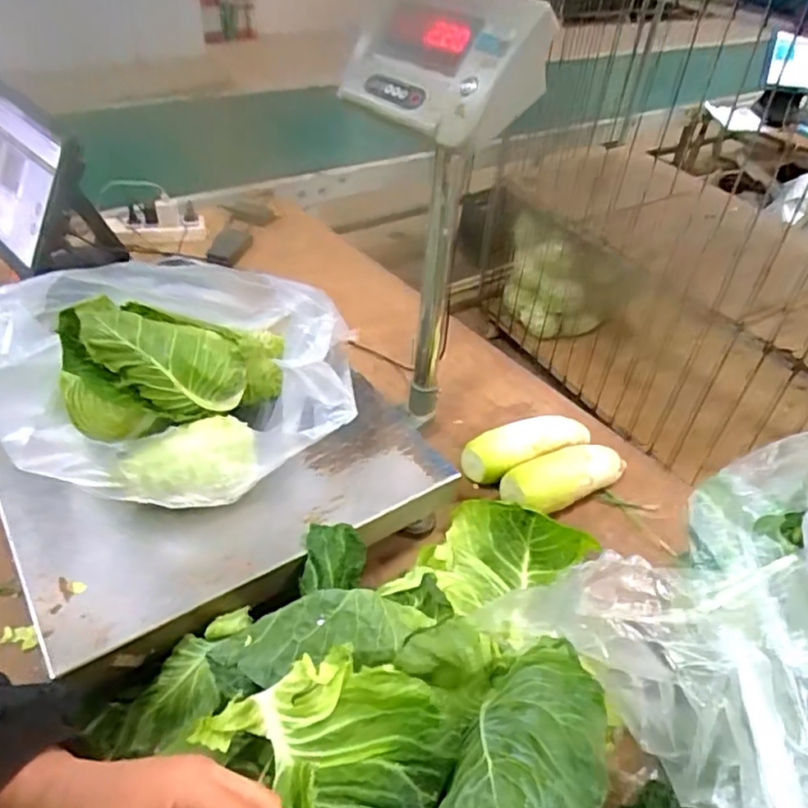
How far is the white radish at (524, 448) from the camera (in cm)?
101.0
